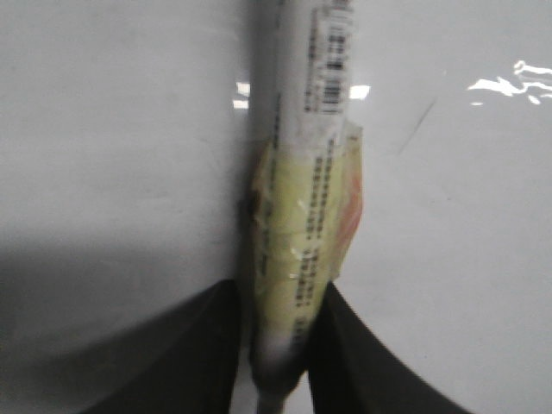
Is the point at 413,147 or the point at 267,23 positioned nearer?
the point at 267,23

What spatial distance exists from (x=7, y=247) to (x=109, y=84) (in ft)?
0.151

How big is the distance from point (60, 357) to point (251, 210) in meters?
0.068

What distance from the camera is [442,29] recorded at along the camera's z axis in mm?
104

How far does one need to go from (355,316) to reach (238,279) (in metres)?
0.034

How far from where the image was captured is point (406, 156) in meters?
0.113

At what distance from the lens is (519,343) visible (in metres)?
0.143

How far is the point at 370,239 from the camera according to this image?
119 mm

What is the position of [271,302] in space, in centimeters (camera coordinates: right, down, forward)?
(-0.1, 2.4, 9.1)

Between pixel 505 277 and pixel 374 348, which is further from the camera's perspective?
pixel 505 277

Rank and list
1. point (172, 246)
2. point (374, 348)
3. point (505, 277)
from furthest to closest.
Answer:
point (505, 277)
point (172, 246)
point (374, 348)

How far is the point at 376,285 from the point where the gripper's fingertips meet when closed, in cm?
3.1

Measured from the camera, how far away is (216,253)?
111 millimetres

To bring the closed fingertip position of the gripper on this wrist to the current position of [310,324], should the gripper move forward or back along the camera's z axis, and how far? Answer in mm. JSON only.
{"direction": "back", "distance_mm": 19}

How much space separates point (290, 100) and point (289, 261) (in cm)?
3.2

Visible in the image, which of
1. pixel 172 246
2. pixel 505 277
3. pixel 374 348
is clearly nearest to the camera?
pixel 374 348

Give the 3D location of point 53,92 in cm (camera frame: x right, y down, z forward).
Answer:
(-4.8, -2.1, 9.3)

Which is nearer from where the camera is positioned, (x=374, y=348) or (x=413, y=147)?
(x=374, y=348)

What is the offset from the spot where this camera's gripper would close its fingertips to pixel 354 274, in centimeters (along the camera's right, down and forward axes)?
(2.2, -0.9, 0.5)

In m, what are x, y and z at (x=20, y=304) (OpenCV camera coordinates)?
(-0.063, 0.028, 0.106)

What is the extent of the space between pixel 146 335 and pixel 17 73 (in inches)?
2.80

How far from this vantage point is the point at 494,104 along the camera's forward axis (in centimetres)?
11.3

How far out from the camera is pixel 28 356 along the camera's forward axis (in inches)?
4.34

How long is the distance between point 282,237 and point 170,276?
0.041m

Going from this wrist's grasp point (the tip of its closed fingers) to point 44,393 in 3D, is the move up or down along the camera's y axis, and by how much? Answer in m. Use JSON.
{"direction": "down", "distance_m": 0.022}

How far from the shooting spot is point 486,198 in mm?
122

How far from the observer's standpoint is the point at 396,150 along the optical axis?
112mm
